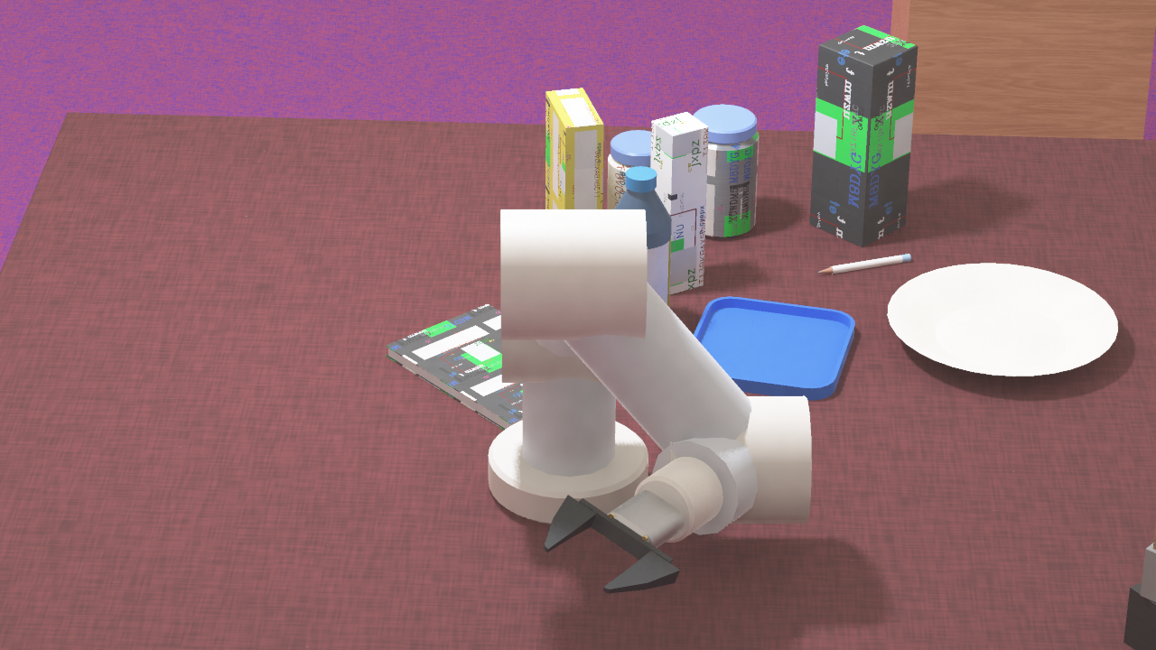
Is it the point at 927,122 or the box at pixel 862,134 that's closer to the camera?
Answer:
box at pixel 862,134
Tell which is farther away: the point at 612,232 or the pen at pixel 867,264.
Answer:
pen at pixel 867,264
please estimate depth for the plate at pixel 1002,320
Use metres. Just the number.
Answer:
3.04
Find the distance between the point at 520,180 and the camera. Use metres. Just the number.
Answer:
3.30
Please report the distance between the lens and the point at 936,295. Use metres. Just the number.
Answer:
3.06
